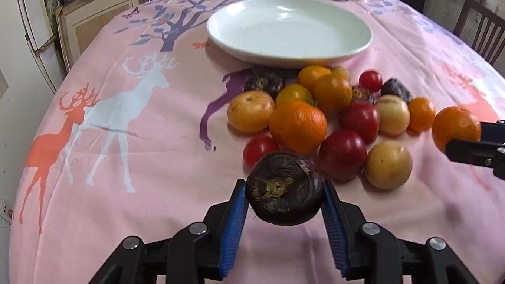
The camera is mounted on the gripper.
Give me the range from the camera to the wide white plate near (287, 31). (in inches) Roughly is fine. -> 14in
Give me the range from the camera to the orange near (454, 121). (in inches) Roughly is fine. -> 6in
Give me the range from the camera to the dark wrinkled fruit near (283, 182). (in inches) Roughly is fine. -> 4in
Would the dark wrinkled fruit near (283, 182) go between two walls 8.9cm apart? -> yes
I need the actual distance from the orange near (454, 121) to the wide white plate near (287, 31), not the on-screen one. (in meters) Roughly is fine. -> 0.29m
